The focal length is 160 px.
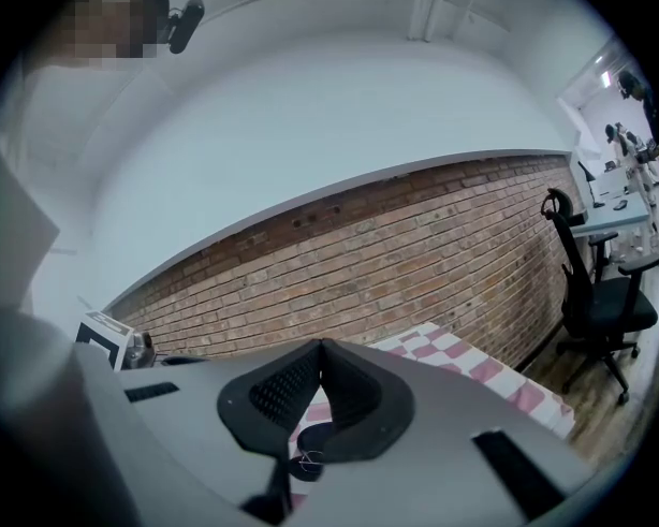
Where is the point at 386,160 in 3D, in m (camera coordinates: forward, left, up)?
(0.564, -0.231, 0.411)

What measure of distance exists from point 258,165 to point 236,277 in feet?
1.738

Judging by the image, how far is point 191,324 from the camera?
74.4cm

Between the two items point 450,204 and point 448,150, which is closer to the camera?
point 448,150

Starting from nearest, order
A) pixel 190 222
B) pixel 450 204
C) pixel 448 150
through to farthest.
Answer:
1. pixel 448 150
2. pixel 190 222
3. pixel 450 204

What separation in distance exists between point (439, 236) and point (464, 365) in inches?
21.64

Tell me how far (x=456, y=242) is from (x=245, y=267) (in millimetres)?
1025

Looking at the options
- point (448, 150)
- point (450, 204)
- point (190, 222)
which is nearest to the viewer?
point (448, 150)

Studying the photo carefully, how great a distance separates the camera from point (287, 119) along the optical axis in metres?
0.603

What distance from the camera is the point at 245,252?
733mm

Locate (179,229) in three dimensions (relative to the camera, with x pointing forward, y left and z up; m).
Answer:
(0.624, 0.744, 0.169)

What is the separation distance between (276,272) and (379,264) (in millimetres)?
460

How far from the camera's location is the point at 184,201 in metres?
0.627

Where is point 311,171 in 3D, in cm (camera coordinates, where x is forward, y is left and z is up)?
(58.4, 6.9, 36.4)

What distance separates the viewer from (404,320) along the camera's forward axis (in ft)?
2.175

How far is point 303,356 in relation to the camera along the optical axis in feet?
0.276

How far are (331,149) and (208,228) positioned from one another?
0.625m

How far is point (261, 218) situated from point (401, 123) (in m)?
0.769

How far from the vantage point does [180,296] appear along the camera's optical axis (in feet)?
2.483

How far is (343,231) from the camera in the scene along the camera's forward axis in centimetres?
70.3

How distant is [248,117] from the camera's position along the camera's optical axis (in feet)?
2.032

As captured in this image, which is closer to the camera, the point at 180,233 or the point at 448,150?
the point at 448,150
